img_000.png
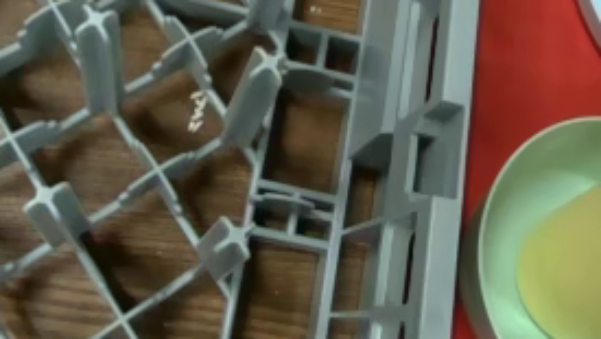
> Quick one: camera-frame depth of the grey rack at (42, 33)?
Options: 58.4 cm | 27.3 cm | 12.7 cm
27.3 cm
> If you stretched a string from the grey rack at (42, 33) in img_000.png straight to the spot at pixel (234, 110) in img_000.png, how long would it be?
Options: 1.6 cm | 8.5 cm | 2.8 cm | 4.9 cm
8.5 cm
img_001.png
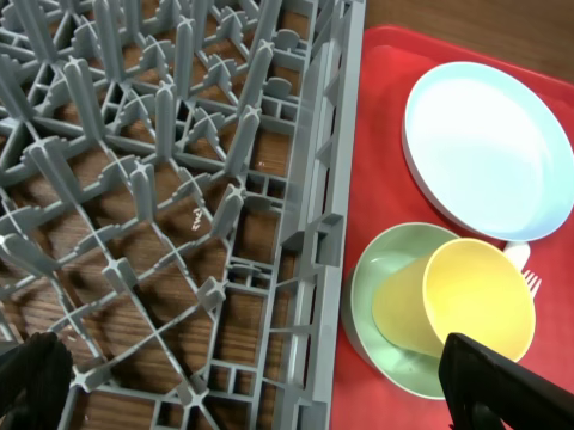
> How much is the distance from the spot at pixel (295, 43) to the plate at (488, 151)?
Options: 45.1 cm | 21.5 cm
21.5 cm
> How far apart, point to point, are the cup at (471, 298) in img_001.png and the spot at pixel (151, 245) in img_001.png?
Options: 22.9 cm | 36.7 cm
22.9 cm
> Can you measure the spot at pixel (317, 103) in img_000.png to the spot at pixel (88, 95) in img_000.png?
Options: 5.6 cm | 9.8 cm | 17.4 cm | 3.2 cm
9.8 cm
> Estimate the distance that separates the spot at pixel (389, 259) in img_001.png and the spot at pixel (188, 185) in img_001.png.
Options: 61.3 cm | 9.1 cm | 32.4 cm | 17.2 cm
17.2 cm
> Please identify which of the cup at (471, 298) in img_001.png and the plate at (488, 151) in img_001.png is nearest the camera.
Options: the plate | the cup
the cup
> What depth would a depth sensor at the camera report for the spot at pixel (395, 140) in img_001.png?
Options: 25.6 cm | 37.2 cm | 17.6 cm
37.2 cm
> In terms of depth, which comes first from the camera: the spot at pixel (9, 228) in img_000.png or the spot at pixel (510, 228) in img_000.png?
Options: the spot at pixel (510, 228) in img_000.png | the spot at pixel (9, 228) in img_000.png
the spot at pixel (9, 228) in img_000.png
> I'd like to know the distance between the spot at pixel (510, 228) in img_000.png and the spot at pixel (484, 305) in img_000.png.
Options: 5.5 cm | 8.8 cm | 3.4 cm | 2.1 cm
5.5 cm
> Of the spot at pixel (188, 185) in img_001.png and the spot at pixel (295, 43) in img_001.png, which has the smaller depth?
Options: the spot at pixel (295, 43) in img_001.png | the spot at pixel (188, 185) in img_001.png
the spot at pixel (188, 185) in img_001.png
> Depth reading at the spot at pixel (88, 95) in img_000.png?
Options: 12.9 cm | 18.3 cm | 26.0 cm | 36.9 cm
26.0 cm
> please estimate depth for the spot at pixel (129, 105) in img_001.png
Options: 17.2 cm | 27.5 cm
27.5 cm
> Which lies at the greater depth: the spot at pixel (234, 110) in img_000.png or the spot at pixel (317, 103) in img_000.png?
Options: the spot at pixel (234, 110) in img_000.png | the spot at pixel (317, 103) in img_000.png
the spot at pixel (317, 103) in img_000.png
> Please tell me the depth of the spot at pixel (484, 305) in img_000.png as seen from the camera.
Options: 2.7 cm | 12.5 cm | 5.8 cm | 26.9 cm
26.9 cm
